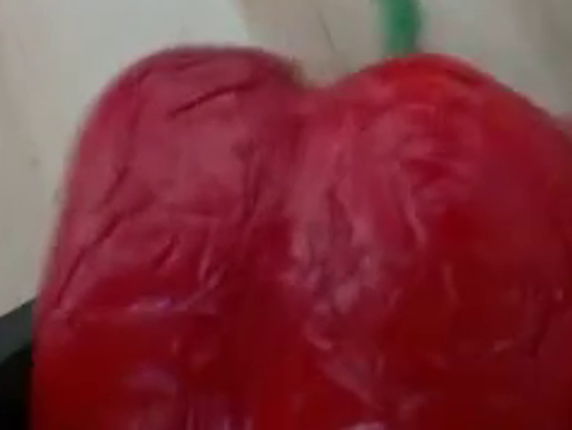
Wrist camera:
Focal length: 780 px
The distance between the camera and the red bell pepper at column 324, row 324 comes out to 2.9 in.
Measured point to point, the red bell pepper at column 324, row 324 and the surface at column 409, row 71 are 1.1 in apart.
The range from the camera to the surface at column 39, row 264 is 5.2 in.
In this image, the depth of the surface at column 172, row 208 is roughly 3.0 in.
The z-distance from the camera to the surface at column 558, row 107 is 5.4 in.
